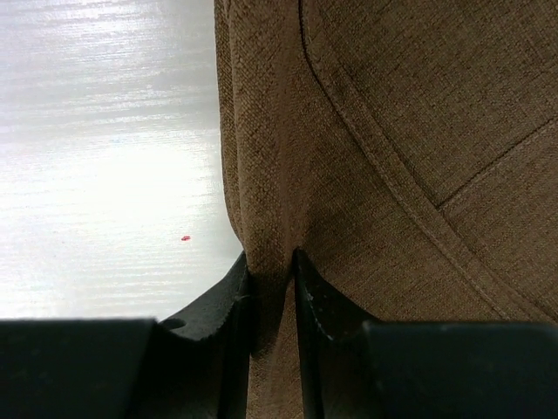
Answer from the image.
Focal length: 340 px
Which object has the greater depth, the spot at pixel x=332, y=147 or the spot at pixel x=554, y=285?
The spot at pixel x=554, y=285 is deeper.

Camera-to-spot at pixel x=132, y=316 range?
Depth: 6.2in.

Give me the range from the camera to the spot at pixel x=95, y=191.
Its depth is about 5.4in.

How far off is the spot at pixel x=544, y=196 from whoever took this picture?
Estimated at 5.4in.

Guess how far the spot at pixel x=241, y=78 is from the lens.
4.0in from the camera.

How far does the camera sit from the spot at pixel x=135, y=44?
It's 4.7in away.

